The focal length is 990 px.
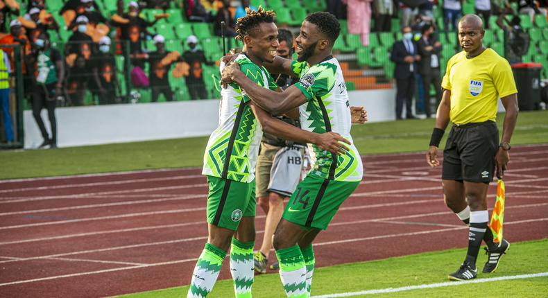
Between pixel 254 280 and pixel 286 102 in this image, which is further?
pixel 254 280

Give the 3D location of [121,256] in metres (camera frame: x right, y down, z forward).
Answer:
(-1.51, 1.07, 9.88)

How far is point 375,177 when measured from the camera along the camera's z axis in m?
15.8

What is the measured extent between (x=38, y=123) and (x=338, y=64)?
53.5 ft

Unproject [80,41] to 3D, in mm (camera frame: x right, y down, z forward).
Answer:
(-4428, -2464, 22703)

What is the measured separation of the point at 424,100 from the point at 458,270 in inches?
811

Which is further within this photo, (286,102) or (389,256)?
(389,256)

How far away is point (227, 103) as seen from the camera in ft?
21.3

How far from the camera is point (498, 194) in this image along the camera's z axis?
8.87 m

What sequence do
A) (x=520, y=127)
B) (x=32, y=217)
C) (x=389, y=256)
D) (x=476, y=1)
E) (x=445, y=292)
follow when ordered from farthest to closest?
1. (x=476, y=1)
2. (x=520, y=127)
3. (x=32, y=217)
4. (x=389, y=256)
5. (x=445, y=292)

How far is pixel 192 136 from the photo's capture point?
80.1 ft

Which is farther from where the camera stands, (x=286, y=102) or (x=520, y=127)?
(x=520, y=127)

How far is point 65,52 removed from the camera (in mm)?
22375

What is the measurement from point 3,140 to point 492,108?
15.4 meters

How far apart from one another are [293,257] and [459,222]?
5395 millimetres

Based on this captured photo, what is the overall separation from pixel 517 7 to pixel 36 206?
26.1 meters

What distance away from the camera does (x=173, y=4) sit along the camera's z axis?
2741 centimetres

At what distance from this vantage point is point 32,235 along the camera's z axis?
1129 cm

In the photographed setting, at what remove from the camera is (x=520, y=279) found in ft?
26.6

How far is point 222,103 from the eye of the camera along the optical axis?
654cm

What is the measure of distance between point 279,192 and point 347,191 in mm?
2646

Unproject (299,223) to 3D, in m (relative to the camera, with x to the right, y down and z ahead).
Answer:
(0.16, 0.48, 6.38)

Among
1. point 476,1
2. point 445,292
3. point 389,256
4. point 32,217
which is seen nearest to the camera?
point 445,292
